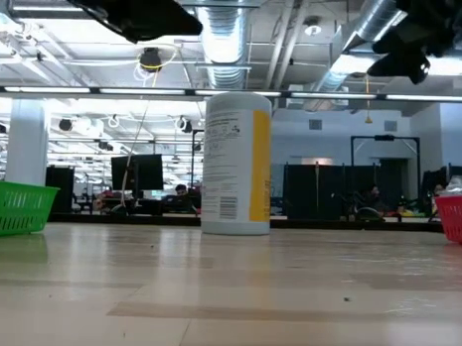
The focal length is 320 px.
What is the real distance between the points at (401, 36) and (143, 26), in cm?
30.9
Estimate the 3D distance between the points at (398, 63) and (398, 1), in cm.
9.2
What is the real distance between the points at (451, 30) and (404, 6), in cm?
9.1
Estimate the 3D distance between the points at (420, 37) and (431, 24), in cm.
1.7
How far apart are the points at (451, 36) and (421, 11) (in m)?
0.055
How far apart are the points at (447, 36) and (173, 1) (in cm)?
34.5
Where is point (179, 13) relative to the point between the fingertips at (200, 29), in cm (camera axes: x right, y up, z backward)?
-2.1, 0.9, 1.8
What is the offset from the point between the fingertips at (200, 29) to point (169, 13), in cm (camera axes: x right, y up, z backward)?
-3.1, 0.7, 2.2
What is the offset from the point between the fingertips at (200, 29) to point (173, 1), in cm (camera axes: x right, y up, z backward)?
-2.6, 1.9, 2.4
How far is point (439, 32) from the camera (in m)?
0.378
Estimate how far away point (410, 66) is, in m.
0.456
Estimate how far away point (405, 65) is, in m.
0.457
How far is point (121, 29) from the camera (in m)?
0.405
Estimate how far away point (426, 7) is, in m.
0.379
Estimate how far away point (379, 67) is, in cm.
46.2
